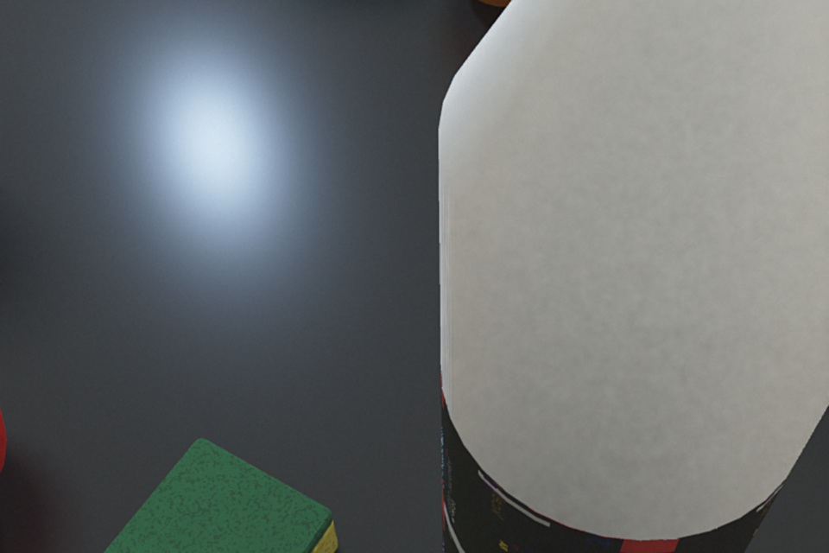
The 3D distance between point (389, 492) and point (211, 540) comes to 7.4 cm.
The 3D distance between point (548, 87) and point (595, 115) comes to 1.0 cm.
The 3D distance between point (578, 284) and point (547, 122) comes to 2.6 cm.
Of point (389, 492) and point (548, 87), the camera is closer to point (548, 87).
